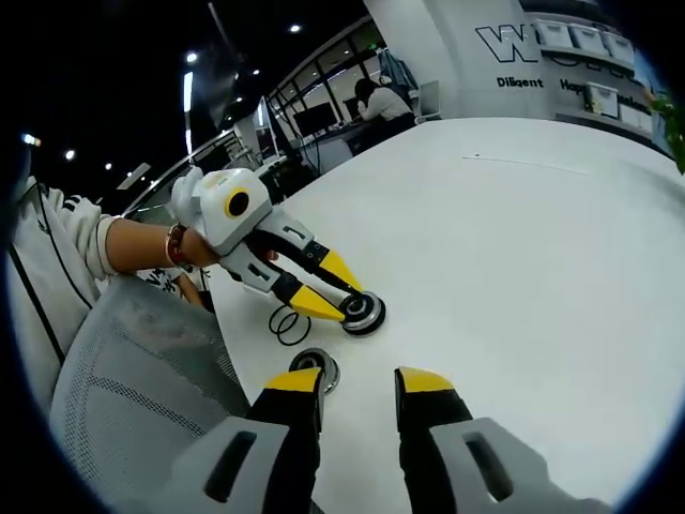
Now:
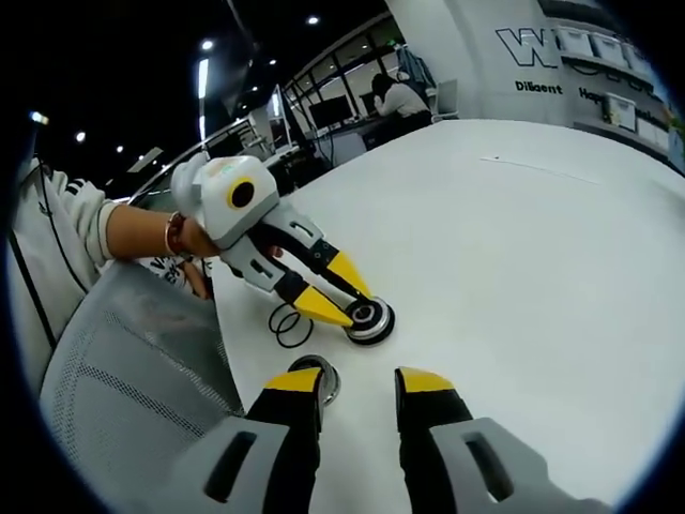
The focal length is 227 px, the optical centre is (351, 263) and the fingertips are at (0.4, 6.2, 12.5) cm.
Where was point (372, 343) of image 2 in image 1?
[365, 333]
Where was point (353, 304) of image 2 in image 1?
[346, 299]
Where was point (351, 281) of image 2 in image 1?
[342, 276]
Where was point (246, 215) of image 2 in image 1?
[243, 223]
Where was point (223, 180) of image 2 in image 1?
[219, 191]
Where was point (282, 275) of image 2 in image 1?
[277, 277]
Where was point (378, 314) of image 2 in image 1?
[370, 306]
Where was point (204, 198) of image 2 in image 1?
[203, 209]
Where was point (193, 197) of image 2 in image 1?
[192, 209]
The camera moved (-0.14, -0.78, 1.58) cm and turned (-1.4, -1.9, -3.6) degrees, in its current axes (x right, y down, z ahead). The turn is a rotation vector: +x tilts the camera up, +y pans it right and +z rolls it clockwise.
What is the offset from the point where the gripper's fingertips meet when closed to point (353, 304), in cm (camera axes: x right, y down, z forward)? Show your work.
Same point in image 1: (346, 299)
Lens distortion: small
With the camera's turn undone = (346, 299) rotated by (1.4, 1.9, 3.6) degrees = (351, 293)
Shift in y = 293 - 304 = -11 px
Pixels from centre = 293 - 263 = 30 px
Depth = (focal length · move down - pixels from centre · move ahead) / shift = (227 · (-0.78) - 30 · 1.58) / (-11) = (-177.06 - 47.4) / (-11) = -224.46 / (-11) = 20.4 cm
Right of the camera = (x - centre x) · depth / focal length = (353 - 351) · 20.4 / 227 = 0.2 cm
Down from the camera = (y - centre y) · depth / focal length = (304 - 263) · 20.4 / 227 = 3.7 cm
Offset = (right, down, depth) - fingertips = (0.2, 3.7, 20.4) - (0.4, 6.2, 12.5) = (-0.2, -2.5, 7.9) cm
Would the fingertips close on that exact spot? no
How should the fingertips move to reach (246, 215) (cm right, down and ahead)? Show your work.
Same point in image 1: (243, 223)
Lens distortion: small
With the camera's turn undone = (243, 223) rotated by (1.4, 1.9, 3.6) degrees = (254, 211)
Shift in x = 254 - 246 = 8 px, too small to triangulate
Depth ≈ 17.6 cm
Right of the camera ≈ -9.0 cm
Down from the camera ≈ -4.1 cm
Offset = (right, down, depth) - fingertips = (-9.0, -4.1, 17.6) - (0.4, 6.2, 12.5) = (-9.4, -10.3, 5.1) cm
Would the fingertips close on that exact spot? no
